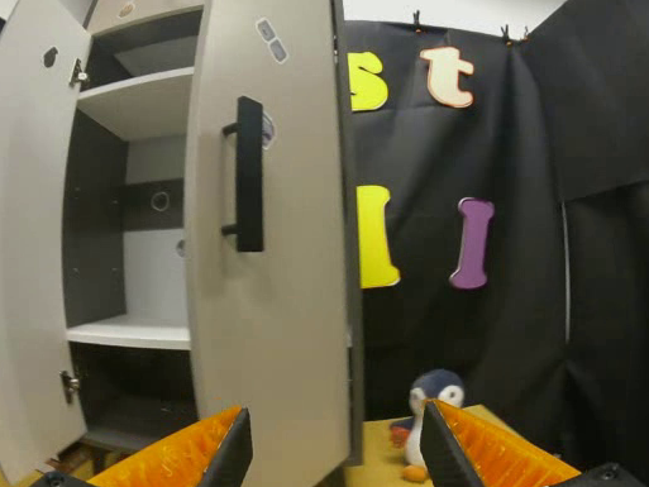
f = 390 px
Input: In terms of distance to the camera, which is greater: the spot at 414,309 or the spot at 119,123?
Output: The spot at 414,309 is more distant.
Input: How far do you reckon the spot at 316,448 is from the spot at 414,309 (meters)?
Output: Roughly 0.66 metres in a straight line.
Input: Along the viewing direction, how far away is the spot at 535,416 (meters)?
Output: Depth: 0.98 metres.
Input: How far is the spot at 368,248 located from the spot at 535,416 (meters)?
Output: 0.85 metres or so.
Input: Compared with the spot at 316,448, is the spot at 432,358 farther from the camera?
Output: Yes
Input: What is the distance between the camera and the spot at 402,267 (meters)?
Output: Approximately 0.99 metres.
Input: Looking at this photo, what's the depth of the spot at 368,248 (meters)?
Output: It's roughly 0.98 metres from the lens.
